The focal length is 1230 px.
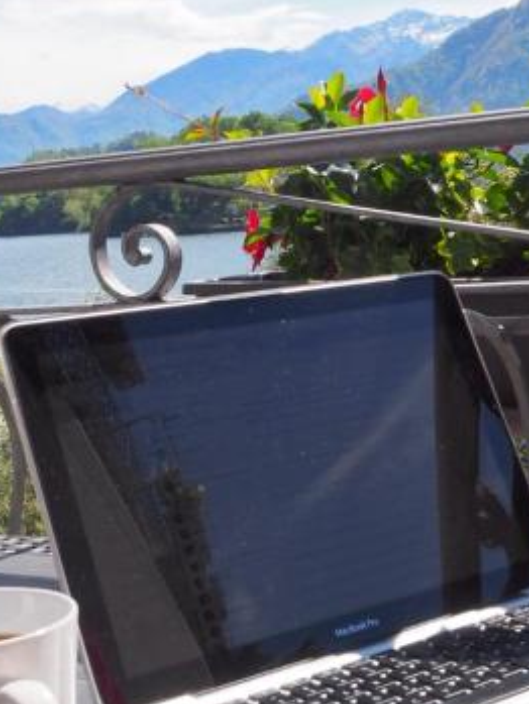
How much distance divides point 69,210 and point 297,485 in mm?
2158

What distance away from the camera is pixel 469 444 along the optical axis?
1.00m

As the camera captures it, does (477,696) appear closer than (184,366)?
Yes

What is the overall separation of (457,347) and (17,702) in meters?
0.55

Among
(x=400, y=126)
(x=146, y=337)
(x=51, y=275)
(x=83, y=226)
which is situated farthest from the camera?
(x=51, y=275)

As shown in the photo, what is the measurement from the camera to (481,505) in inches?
39.0

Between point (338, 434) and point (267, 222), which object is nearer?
point (338, 434)

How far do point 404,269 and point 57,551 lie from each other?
179cm

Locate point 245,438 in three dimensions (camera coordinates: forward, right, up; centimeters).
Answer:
(92, -1, -6)

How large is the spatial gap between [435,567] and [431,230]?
5.92ft

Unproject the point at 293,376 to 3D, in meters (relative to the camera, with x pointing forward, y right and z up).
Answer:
(0.95, 0.02, -0.02)

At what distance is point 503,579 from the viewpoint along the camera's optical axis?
987 mm

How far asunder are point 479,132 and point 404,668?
0.82 m

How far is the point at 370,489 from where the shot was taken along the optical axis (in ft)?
3.12

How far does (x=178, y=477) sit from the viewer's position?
886 mm

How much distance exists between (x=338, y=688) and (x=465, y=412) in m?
0.29

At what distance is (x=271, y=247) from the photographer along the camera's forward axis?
2836 mm

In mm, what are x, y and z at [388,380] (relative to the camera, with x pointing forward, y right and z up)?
(991, 100, -22)

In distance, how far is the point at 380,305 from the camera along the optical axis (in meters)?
1.01

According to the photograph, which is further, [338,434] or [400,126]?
[400,126]

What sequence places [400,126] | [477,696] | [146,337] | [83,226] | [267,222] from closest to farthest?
[477,696] → [146,337] → [400,126] → [83,226] → [267,222]

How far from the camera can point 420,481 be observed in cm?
97

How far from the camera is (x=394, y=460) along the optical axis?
97cm
